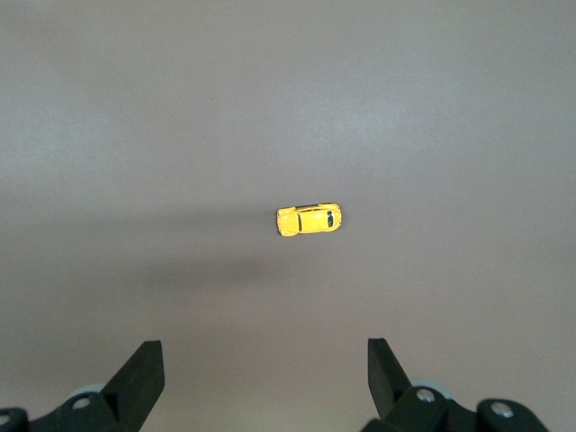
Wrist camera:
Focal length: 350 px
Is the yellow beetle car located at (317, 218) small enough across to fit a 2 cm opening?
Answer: no
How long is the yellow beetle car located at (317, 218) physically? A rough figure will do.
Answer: 11 cm
